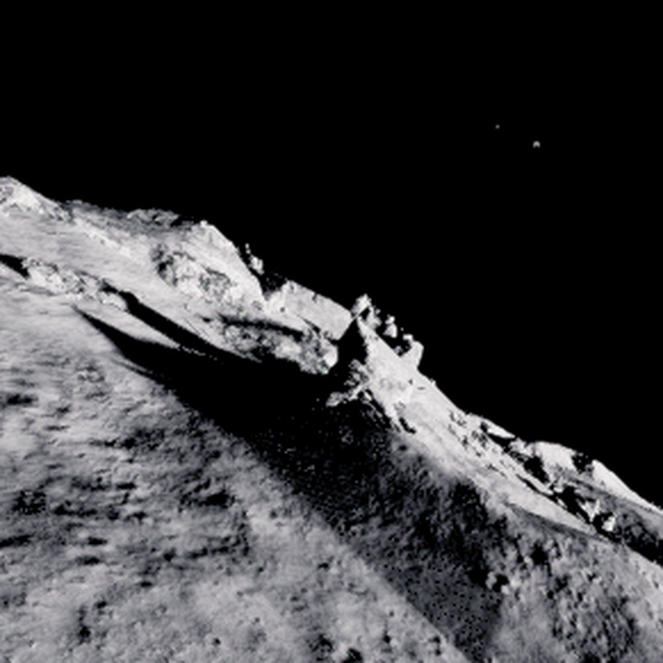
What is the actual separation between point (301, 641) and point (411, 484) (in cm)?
1035

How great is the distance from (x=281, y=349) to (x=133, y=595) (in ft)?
96.5

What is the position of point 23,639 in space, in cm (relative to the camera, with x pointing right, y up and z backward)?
(-376, -376, -846)

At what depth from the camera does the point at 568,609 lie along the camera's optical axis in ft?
60.1

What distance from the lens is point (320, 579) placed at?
15287 mm

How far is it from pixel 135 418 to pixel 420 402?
132ft

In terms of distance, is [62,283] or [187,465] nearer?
[187,465]

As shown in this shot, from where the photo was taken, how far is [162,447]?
19767mm

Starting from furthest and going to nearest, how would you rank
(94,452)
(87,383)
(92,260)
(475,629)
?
1. (92,260)
2. (87,383)
3. (94,452)
4. (475,629)

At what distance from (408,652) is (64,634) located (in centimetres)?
704

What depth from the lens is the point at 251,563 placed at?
1474cm

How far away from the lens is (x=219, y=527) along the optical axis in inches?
628

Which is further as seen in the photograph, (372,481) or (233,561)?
(372,481)

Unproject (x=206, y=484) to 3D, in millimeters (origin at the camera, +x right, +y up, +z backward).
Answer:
(-3237, -3847, -18163)

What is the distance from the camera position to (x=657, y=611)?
67.4 feet

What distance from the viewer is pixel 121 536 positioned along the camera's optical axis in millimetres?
13145

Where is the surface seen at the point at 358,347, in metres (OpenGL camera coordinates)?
(0.96, -0.71, -33.08)

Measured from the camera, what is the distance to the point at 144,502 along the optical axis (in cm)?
1550

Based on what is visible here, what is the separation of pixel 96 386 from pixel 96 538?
1097 centimetres

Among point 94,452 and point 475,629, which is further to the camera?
point 94,452

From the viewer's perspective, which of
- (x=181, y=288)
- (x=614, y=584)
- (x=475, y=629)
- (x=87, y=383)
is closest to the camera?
(x=475, y=629)

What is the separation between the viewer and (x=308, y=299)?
218 feet

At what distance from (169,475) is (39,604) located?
8.56 m
